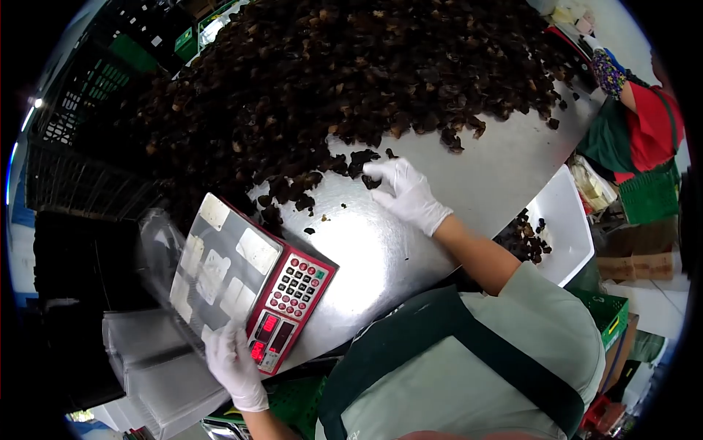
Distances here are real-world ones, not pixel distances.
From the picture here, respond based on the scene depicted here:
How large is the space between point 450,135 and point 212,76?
549 millimetres

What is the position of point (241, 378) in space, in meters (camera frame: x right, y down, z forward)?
(-0.159, 0.222, 0.235)

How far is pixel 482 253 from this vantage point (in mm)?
334

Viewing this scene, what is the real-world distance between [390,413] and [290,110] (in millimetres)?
544

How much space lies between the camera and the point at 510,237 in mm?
807

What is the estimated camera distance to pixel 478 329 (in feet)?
0.640

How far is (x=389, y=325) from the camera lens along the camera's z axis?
11.18 inches

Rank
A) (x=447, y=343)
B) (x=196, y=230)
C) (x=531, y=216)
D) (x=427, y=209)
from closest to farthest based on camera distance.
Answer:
(x=447, y=343) → (x=427, y=209) → (x=196, y=230) → (x=531, y=216)

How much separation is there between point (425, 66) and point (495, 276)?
442mm

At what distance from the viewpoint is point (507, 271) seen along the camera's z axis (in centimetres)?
32.0

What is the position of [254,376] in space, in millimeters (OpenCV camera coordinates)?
(-148, 231, 257)

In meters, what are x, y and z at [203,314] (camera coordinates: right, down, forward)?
(-0.307, 0.189, 0.361)

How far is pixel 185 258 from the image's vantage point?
378 millimetres

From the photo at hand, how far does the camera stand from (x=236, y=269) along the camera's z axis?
0.360 metres

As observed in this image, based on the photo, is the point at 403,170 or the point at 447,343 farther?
the point at 403,170

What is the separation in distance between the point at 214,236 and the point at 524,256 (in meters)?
1.139

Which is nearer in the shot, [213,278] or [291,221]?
[213,278]

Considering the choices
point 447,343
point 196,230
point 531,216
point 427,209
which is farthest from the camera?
point 531,216

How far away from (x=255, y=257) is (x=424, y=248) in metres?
0.317

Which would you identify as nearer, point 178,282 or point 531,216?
point 178,282

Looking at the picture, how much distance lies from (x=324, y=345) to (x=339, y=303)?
0.104 meters

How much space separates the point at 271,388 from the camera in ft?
1.538

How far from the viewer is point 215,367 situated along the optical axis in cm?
22.3
